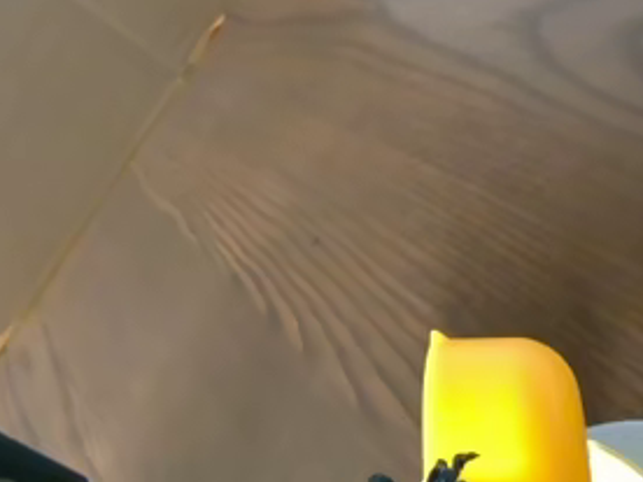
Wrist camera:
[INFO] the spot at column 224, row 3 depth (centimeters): 92.0
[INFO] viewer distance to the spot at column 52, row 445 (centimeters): 69.0
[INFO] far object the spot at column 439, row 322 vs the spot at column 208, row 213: spot at column 208, row 213
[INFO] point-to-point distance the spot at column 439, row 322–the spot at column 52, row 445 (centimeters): 44.0
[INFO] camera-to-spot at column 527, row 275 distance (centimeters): 37.0
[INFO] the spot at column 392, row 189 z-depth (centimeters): 49.5
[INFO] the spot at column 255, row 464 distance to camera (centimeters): 46.0
